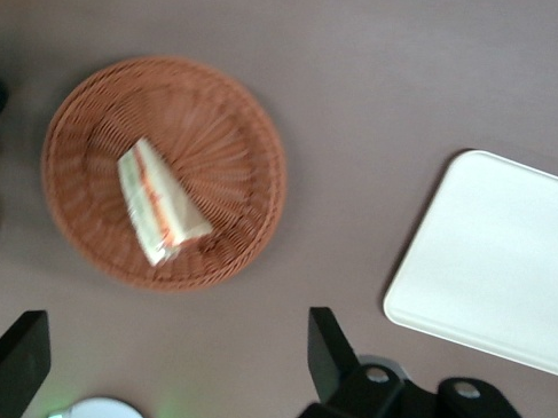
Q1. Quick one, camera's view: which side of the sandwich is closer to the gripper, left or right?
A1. right

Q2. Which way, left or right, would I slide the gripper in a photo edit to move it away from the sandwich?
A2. right

